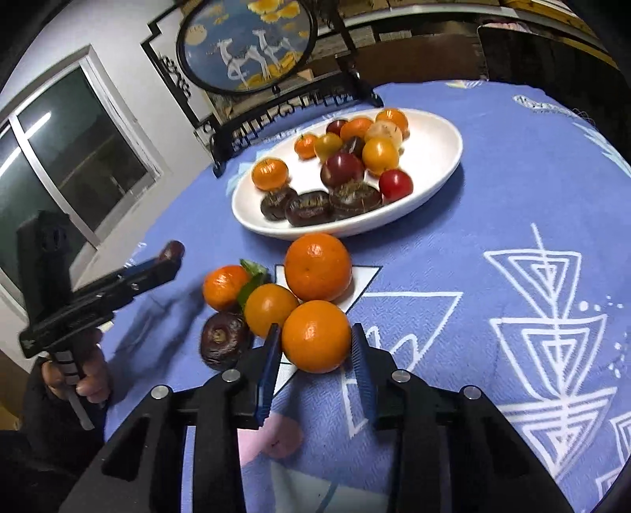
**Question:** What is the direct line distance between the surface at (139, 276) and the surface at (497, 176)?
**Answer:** Around 12.8 inches.

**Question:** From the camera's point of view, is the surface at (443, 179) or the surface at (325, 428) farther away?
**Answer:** The surface at (443, 179).

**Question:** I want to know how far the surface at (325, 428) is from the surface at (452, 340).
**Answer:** Around 3.4 inches.

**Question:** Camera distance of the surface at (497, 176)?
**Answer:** Around 6.8 inches.

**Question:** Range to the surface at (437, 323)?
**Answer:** Around 5.0 inches.

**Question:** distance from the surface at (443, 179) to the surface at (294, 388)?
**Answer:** Around 6.7 inches.

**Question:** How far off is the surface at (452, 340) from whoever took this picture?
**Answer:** Around 4.5 inches.

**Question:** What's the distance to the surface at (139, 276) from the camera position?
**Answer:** Around 5.9 inches.

